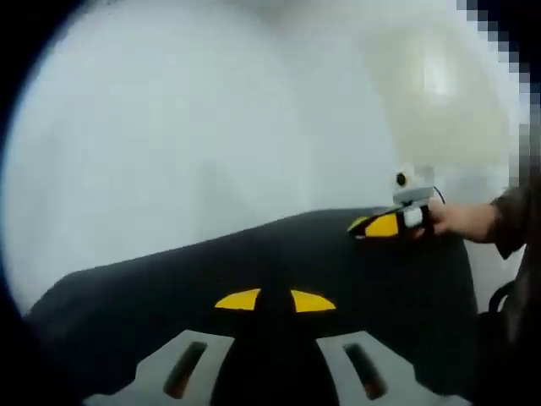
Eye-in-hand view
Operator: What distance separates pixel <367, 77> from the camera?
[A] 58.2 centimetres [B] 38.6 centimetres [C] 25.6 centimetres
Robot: [A]
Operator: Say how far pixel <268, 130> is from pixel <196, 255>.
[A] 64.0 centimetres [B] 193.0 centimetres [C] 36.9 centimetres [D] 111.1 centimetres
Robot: [A]
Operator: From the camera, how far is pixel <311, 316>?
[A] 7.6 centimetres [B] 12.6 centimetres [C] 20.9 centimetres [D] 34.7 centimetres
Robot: [A]
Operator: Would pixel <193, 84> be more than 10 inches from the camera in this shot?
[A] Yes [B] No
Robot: [A]
